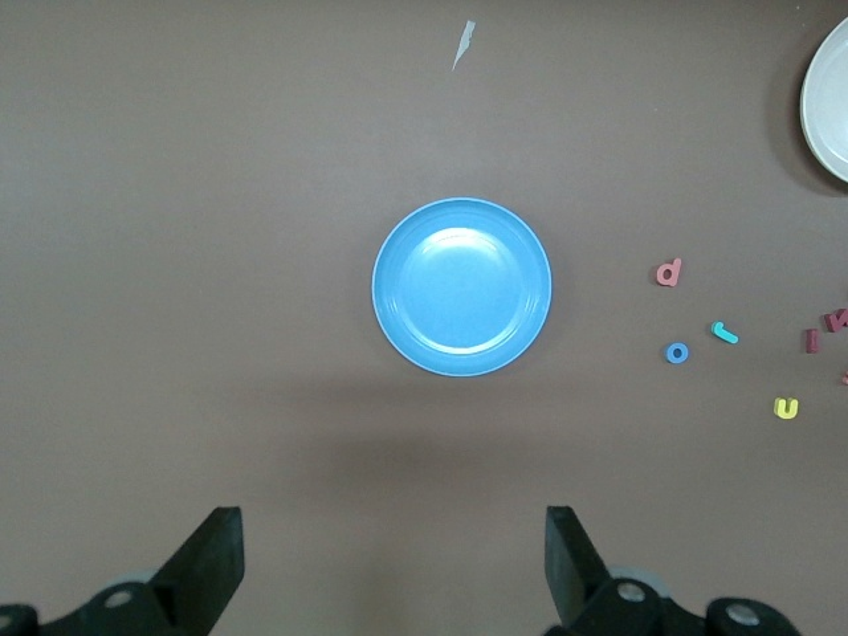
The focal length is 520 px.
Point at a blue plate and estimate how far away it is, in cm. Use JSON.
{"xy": [461, 285], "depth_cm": 58.3}
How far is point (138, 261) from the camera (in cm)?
58.7
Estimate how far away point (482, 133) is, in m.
0.57
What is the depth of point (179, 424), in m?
0.61
